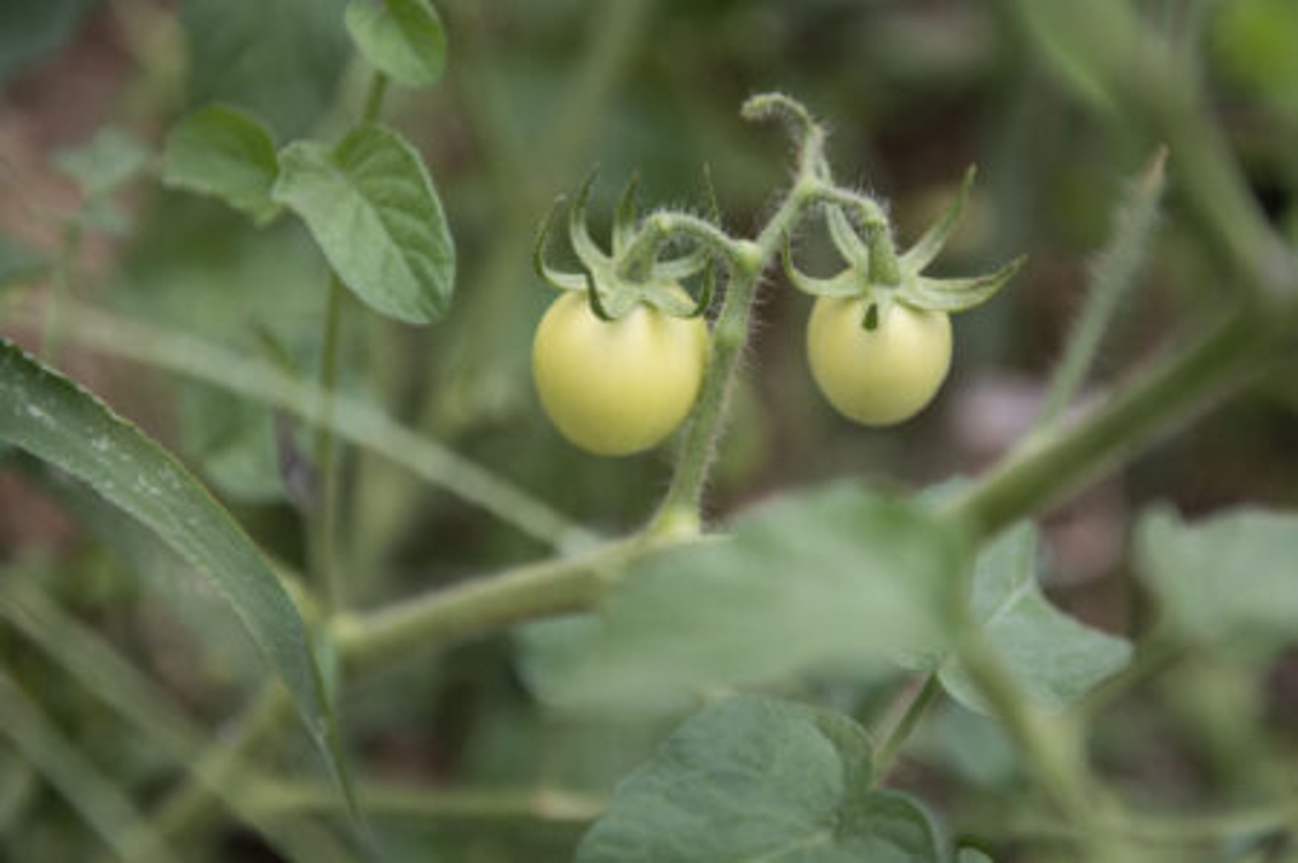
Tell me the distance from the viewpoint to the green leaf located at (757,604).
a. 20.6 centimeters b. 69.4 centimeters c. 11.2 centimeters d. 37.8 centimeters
a

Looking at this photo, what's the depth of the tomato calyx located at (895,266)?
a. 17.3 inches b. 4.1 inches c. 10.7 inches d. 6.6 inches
c

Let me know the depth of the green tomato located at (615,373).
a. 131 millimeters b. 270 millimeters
b

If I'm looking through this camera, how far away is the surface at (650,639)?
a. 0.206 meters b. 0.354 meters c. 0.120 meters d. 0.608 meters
a

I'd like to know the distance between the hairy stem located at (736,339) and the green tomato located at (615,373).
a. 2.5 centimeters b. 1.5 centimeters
b

